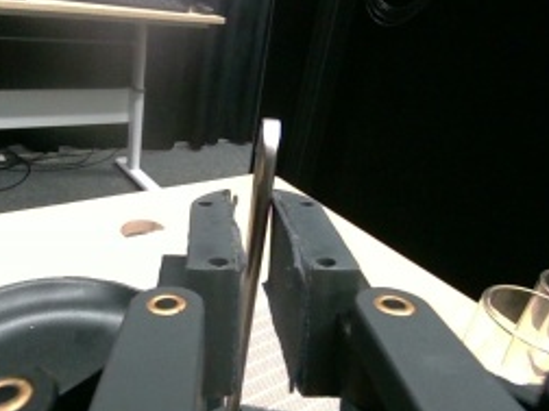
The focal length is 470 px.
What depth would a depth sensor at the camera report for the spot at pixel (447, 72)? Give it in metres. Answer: About 1.3 m.
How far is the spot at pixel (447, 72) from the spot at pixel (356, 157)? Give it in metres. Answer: approx 0.4 m
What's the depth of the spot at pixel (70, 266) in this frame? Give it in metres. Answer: That's 0.4 m.
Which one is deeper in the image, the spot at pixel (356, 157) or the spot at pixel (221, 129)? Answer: The spot at pixel (221, 129).
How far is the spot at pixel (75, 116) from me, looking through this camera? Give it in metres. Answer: Close to 1.8 m.
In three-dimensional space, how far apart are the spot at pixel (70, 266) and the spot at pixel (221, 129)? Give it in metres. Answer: ~2.2 m
